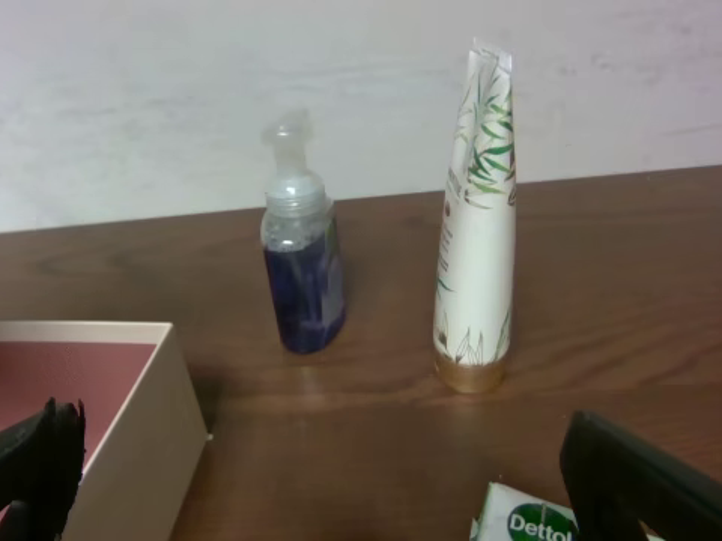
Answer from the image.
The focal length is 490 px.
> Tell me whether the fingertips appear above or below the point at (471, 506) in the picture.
Above.
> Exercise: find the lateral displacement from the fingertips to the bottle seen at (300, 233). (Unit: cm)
1.5 cm to the left.
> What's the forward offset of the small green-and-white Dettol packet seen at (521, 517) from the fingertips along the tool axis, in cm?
7.9 cm.
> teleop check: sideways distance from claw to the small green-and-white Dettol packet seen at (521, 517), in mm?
89 mm to the right.
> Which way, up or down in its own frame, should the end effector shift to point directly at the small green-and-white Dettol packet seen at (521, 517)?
Down.
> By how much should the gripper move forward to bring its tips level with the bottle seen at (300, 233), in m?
0.235 m.
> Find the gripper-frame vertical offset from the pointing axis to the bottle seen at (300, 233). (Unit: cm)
4.3 cm down.
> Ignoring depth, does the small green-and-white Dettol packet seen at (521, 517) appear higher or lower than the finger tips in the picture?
Lower.
